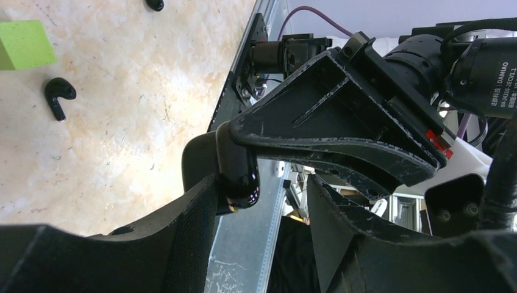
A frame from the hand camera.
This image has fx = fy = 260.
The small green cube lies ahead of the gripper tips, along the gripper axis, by 61 mm.
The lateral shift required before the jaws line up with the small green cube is 139 mm left.
